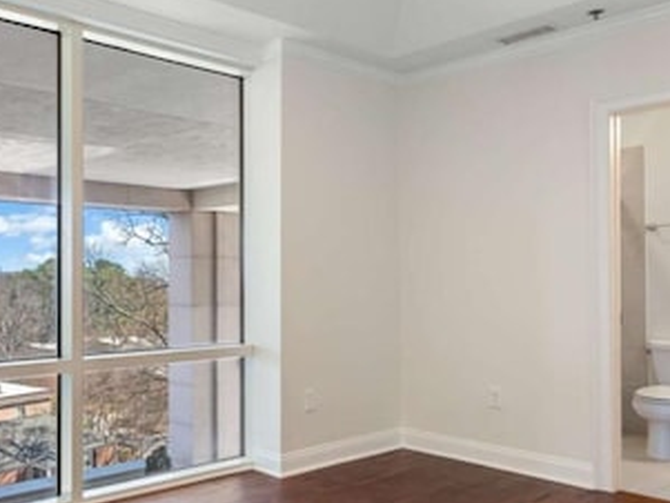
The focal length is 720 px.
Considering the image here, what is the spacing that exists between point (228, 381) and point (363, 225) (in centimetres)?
134

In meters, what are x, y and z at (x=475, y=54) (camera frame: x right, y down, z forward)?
(0.80, -1.17, 4.64)

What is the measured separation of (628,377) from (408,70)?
9.10ft

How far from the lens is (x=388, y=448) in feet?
15.7

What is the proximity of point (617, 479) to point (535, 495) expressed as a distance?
1.63ft

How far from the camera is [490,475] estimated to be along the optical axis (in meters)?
4.31

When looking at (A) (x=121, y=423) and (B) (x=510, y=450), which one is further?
(B) (x=510, y=450)

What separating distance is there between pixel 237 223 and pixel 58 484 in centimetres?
184

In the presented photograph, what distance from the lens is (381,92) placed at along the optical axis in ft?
16.2

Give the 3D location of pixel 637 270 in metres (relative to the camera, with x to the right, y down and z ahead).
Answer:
(2.14, 0.16, 5.75)

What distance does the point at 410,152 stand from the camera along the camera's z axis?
4982 millimetres

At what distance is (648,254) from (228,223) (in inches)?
126

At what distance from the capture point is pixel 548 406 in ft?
14.2

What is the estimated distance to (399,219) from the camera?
197 inches

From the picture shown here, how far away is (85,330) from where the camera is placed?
3.45m

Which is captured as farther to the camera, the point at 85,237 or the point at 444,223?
the point at 444,223

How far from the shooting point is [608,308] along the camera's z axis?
4.13 m

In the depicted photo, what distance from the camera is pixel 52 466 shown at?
331 centimetres

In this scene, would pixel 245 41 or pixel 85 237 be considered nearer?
pixel 85 237

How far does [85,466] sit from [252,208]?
1.78 meters

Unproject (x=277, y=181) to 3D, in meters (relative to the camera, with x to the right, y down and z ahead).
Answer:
(-0.35, -0.40, 4.18)
